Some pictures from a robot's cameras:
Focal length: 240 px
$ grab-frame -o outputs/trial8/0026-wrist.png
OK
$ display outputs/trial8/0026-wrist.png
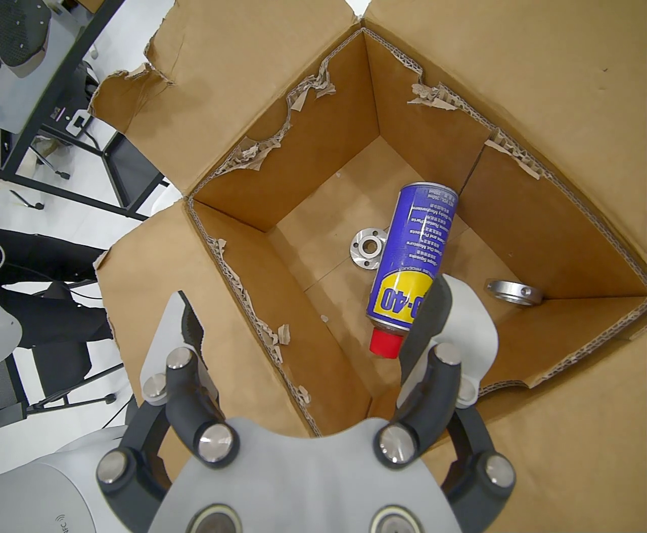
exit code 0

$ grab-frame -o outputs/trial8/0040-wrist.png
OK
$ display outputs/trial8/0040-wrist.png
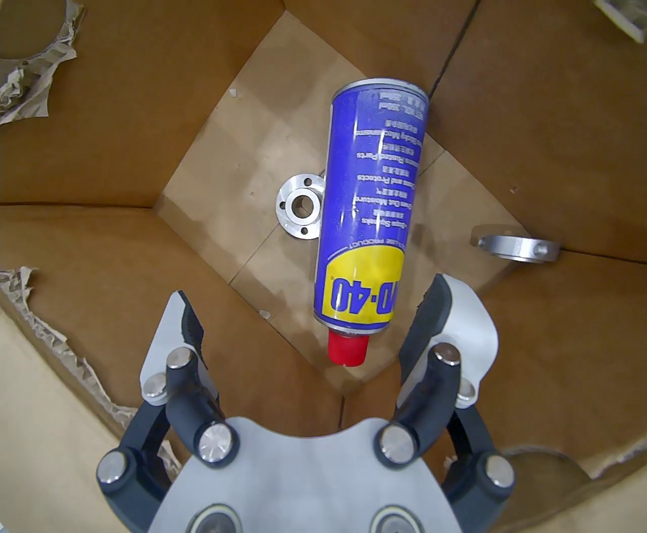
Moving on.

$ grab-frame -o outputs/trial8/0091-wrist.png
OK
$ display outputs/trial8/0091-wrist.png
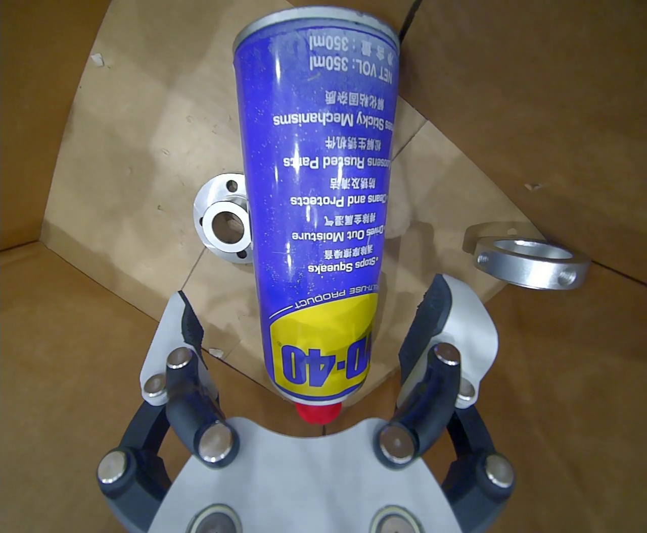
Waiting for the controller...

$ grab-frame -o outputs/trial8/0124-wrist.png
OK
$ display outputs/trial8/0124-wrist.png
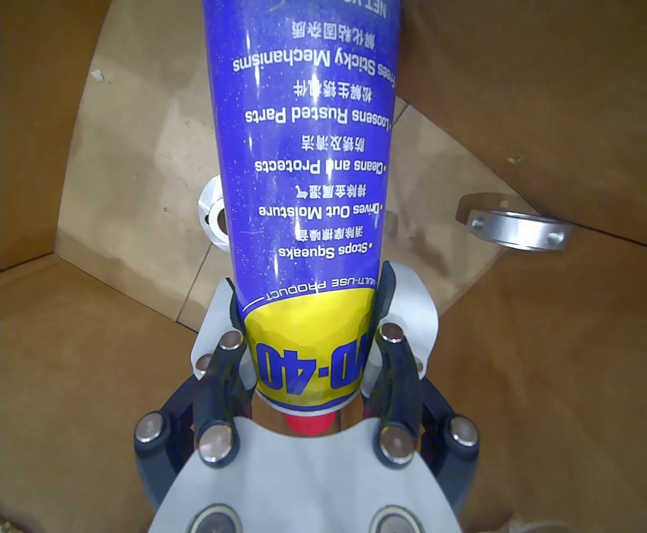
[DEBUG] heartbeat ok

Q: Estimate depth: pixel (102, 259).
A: Approximately 0.185 metres.
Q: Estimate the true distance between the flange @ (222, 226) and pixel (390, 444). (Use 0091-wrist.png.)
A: It's about 0.139 metres.
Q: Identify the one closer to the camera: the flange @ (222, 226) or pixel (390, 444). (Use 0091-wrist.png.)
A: Pixel (390, 444).
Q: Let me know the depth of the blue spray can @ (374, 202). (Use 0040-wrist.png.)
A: Estimated at 0.154 metres.
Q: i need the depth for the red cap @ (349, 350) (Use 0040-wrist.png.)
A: I'd say 0.191 metres.
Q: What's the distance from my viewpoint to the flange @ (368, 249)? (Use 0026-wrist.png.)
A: 0.337 metres, roughly.
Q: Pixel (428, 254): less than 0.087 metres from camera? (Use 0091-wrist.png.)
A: No.
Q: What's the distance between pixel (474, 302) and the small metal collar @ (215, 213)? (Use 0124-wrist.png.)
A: It comes to 0.189 metres.
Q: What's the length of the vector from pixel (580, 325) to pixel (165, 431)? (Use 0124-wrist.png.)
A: About 0.176 metres, straight-line.
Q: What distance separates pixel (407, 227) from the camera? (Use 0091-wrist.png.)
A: The camera is 0.153 metres from pixel (407, 227).
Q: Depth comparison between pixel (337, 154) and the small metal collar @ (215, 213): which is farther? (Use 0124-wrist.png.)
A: The small metal collar @ (215, 213), I'd say.
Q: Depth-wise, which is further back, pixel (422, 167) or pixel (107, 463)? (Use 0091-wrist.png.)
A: pixel (422, 167)
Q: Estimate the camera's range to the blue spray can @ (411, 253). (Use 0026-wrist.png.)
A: That's 0.259 metres.
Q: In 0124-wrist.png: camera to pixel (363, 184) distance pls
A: 0.077 metres from the camera.
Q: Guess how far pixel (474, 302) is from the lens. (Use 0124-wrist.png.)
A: Maybe 0.174 metres.
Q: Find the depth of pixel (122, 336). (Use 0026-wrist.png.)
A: Approximately 0.224 metres.
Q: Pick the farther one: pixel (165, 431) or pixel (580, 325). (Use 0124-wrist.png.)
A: That would be pixel (580, 325).
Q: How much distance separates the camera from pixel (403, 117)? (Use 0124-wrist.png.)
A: That's 0.139 metres.
